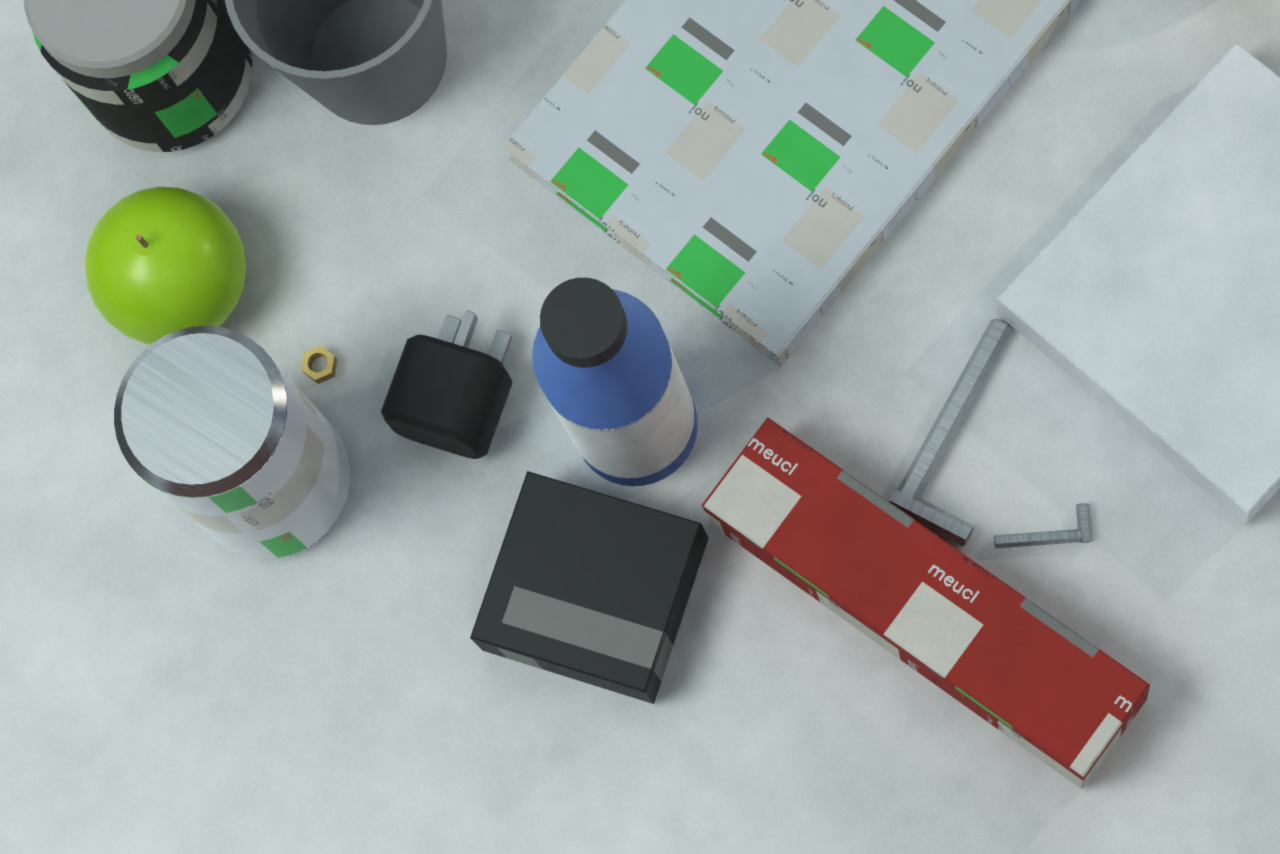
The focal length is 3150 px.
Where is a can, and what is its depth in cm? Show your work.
Location: (232, 442)
Endpoints: (169, 501), (296, 386)
Size in the image = sqrt((296 - 169)^2 + (501 - 386)^2) = 171 px
Physical size: about 6.4 cm
Distance = focal length * physical size / size in the image = 3150 * 6.4 / 171 = 117.9 cm
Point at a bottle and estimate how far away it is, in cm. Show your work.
Location: (614, 382)
Endpoints: (553, 408), (672, 353)
Size in the image = sqrt((672 - 553)^2 + (408 - 353)^2) = 131 px
Physical size: about 4.8 cm
Distance = focal length * physical size / size in the image = 3150 * 4.8 / 131 = 115.4 cm
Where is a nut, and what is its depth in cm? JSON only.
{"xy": [314, 355], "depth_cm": 129.5}
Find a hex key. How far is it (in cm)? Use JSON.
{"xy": [944, 437], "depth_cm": 125.1}
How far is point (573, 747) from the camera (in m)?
1.25
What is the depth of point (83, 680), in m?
1.28
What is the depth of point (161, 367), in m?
1.18
